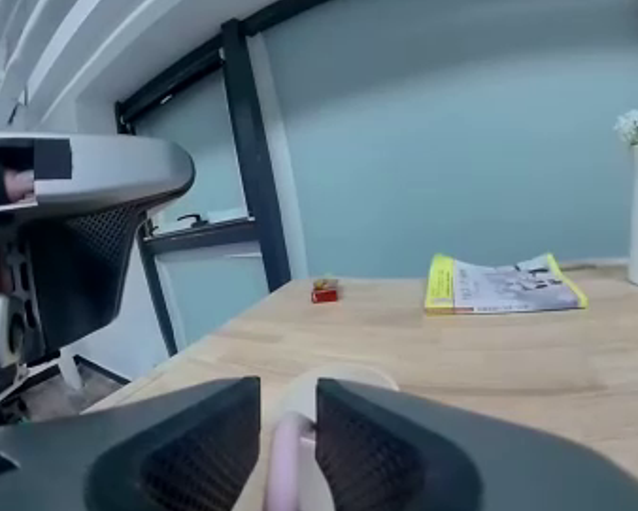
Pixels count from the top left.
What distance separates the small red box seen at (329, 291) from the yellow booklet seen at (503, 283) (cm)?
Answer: 32.6
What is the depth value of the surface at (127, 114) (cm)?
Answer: 124.8
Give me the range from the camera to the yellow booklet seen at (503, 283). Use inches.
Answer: 18.2
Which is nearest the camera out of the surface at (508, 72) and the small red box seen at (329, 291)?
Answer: small red box seen at (329, 291)
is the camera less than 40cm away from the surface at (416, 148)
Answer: no
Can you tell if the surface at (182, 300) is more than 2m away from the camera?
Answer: no
